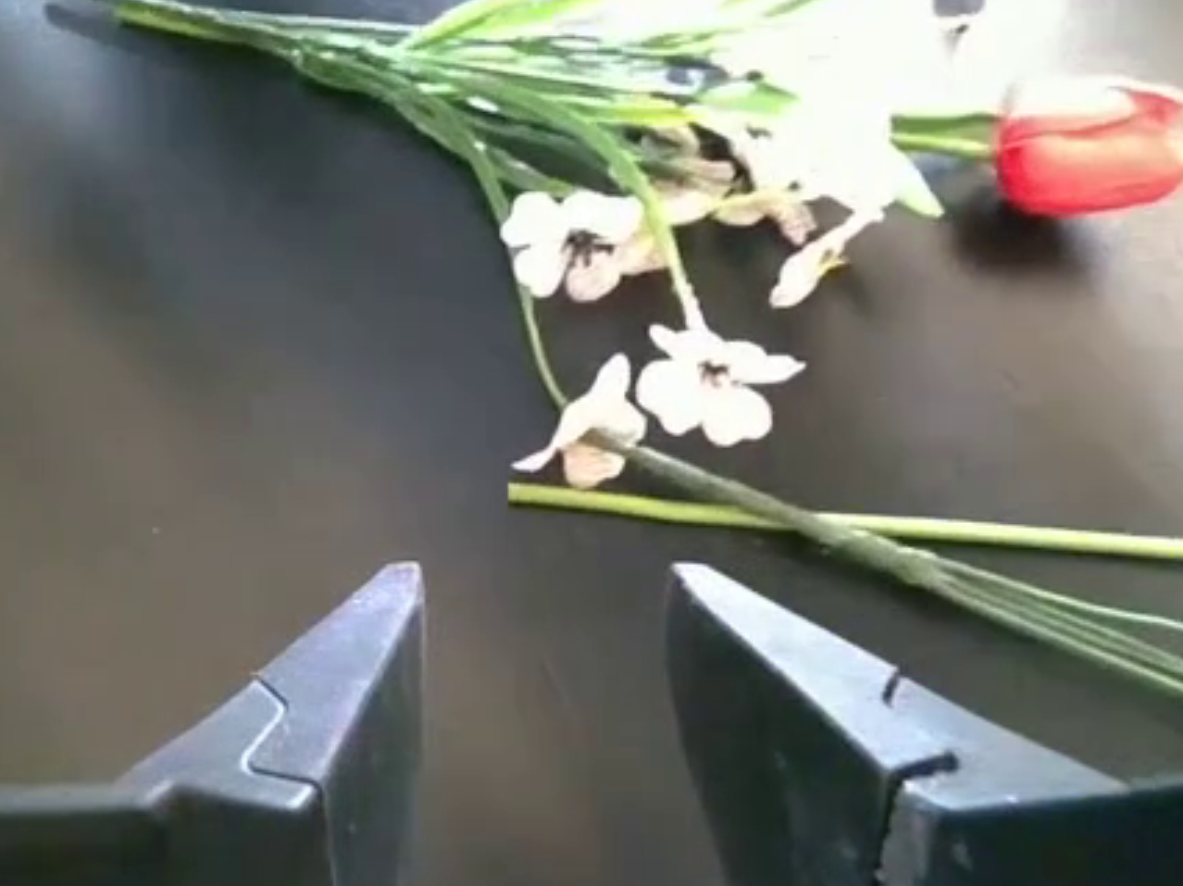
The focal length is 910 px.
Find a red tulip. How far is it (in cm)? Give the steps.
Position in the image: (1089, 140)
Edge pixels: (1094, 79), (1094, 209)
Apparent size = 209 − 79 = 130 px
Real size ≈ 3.4 cm
Depth = focal length × real size / apparent size = 910 × 3.4 / 130 = 23.8 cm
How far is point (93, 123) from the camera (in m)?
0.296
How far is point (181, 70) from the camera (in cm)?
30.4
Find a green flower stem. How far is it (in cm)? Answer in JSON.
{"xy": [917, 529], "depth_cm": 21.6}
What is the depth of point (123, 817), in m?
0.035
